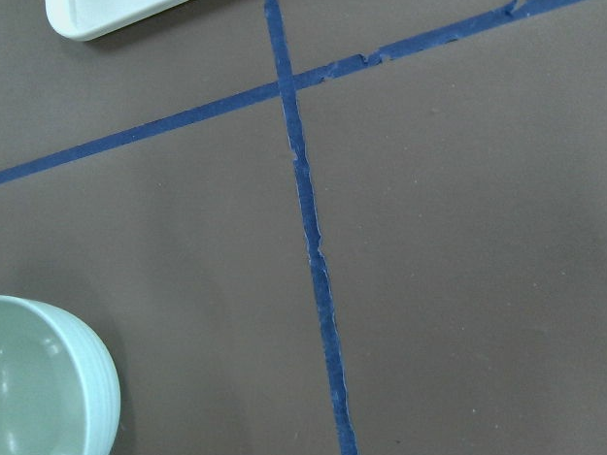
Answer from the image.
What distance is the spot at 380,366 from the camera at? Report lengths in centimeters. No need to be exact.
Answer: Roughly 25 centimeters
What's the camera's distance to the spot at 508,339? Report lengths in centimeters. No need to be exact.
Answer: Roughly 23 centimeters
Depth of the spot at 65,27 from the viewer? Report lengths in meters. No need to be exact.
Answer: Roughly 0.32 meters
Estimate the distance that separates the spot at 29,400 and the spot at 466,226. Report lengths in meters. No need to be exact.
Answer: Roughly 0.30 meters
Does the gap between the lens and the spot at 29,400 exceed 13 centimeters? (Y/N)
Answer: Y
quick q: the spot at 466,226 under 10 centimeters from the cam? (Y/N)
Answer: N
